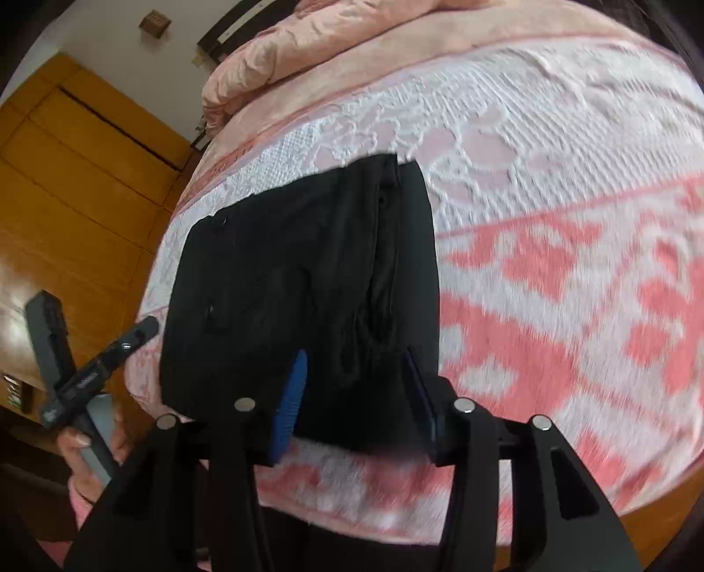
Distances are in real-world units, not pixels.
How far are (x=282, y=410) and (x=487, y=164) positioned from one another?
9.60 inches

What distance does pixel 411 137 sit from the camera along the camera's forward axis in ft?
0.89

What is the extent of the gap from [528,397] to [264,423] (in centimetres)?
14.8

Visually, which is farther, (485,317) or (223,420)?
(485,317)

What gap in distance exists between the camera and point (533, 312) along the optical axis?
14.9 cm

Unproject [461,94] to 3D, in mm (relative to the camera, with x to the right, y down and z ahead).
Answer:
(134, -245, 254)

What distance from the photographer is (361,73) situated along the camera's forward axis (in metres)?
0.44

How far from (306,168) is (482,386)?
1.144 feet

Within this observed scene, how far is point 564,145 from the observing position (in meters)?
0.17

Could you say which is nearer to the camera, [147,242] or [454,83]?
[454,83]

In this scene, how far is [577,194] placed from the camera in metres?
0.15

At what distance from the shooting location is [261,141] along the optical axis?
531 mm

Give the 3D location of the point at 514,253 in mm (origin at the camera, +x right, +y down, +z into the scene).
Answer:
(115, -27, 169)

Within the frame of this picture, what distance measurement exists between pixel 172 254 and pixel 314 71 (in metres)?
0.67

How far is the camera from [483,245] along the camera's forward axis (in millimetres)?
185

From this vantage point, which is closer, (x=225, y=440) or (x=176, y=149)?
(x=225, y=440)

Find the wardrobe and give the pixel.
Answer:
(79, 185)

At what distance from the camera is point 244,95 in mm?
875
